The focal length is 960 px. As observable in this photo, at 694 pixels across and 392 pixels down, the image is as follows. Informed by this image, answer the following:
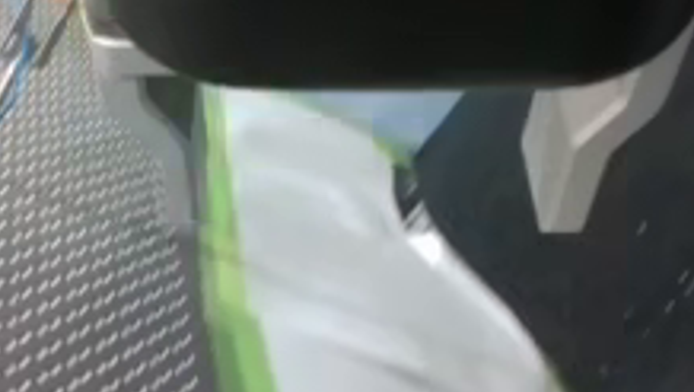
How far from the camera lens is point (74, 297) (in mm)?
657

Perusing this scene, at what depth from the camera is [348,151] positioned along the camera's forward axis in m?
1.144

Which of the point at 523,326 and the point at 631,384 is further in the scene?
the point at 523,326

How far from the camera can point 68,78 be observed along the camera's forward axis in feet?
2.868

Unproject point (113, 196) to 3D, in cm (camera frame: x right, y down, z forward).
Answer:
(-18.9, 0.0, 77.4)

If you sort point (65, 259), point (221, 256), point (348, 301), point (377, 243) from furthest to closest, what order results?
point (377, 243), point (348, 301), point (221, 256), point (65, 259)

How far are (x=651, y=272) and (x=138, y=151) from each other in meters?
0.482

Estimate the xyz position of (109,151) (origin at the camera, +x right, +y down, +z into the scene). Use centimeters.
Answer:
(-20.5, -3.8, 82.4)

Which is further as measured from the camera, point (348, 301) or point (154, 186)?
point (348, 301)

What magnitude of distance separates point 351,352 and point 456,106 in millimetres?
506

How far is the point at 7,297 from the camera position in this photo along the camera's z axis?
2.024 feet

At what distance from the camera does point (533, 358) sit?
1.018m

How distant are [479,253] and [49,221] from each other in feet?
1.721

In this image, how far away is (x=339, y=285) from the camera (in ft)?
2.932

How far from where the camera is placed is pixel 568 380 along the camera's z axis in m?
1.007

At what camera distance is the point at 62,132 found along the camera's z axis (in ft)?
2.629

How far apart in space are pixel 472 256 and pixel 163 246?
0.427m
